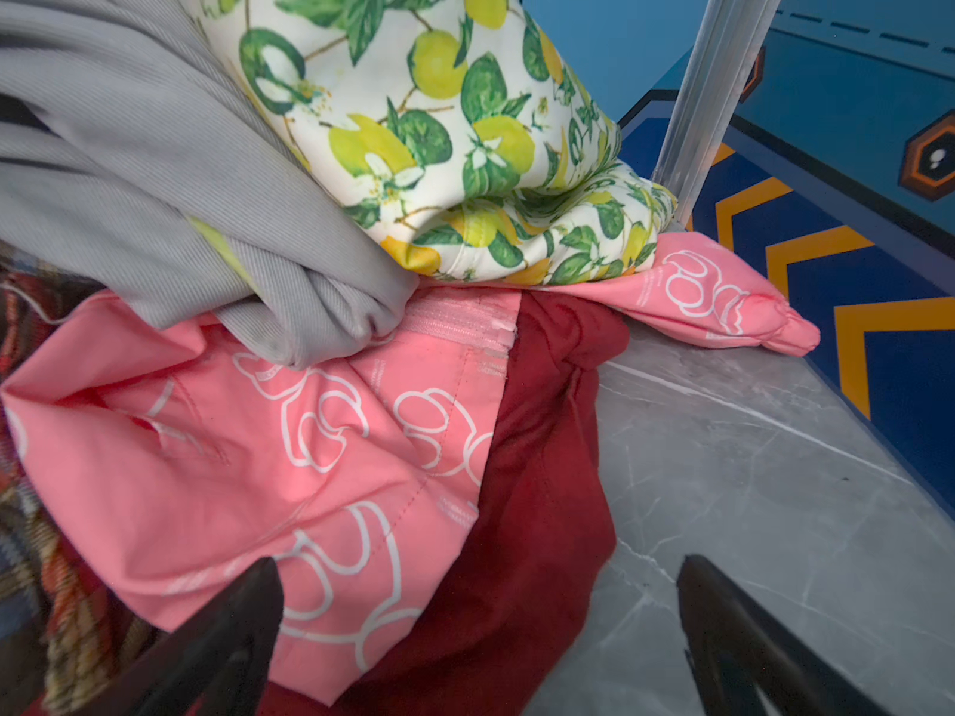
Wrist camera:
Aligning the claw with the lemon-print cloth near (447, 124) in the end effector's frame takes 0.9 cm left and 9.0 cm up.
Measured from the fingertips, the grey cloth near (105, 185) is 15.5 cm away.
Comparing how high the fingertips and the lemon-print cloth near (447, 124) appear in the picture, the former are lower.
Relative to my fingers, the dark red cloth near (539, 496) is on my right.
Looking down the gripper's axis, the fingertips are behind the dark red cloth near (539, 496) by 5.3 cm.
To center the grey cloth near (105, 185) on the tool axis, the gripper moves 11.5 cm left and 7.4 cm up.
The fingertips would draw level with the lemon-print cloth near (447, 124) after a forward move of 9.1 cm.
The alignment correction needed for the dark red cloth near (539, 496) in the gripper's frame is 2.4 cm right and 3.0 cm down.
